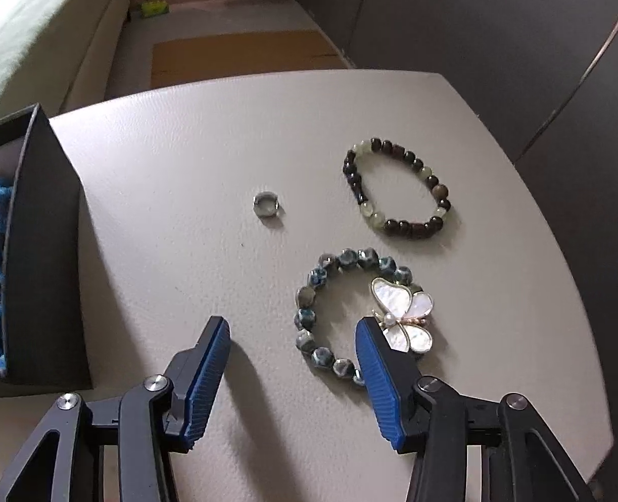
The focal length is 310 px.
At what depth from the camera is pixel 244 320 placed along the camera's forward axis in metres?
0.12

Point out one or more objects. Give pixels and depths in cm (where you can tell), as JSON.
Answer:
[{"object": "small silver ring", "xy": [266, 204]}, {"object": "blue-grey bead bracelet", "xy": [305, 297]}, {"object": "black box", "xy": [46, 246], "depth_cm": 8.8}, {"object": "pearly butterfly charm", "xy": [405, 312], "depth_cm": 13.3}, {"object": "pale table", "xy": [188, 145], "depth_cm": 15.6}]

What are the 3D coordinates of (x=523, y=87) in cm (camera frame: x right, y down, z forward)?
(40.5, -29.9, 41.8)

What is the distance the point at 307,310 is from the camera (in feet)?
0.41

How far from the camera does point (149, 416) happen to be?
60 millimetres

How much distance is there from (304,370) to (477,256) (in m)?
0.11

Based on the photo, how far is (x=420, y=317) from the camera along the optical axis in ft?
0.43

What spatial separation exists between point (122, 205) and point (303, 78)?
149 millimetres

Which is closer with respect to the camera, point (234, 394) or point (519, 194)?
point (234, 394)

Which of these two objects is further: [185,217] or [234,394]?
[185,217]

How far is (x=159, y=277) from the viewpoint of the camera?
124 mm

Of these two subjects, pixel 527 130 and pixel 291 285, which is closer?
pixel 291 285

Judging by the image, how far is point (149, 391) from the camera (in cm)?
6.9

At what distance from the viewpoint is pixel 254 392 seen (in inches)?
4.42

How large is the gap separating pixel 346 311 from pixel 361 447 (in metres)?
0.06

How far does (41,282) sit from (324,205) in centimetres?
13.1

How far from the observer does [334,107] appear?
188mm

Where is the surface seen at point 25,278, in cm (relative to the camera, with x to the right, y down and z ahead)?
(-9.0, 0.9, 6.8)
